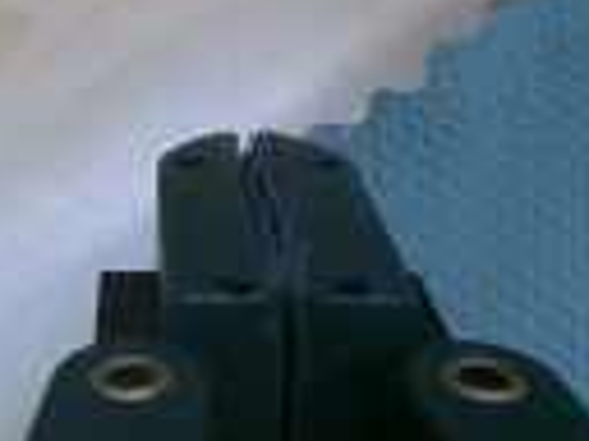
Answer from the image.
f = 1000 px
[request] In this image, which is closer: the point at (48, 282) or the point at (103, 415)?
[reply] The point at (103, 415)
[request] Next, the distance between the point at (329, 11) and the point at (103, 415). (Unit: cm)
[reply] 14.4 centimeters
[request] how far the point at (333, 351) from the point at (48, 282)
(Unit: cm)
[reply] 9.2 centimeters
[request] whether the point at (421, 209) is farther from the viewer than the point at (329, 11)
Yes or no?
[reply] No
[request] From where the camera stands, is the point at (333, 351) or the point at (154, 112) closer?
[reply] The point at (333, 351)
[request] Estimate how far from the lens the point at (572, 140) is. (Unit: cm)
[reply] 15.2 centimeters
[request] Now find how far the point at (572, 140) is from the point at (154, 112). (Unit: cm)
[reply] 7.2 centimeters
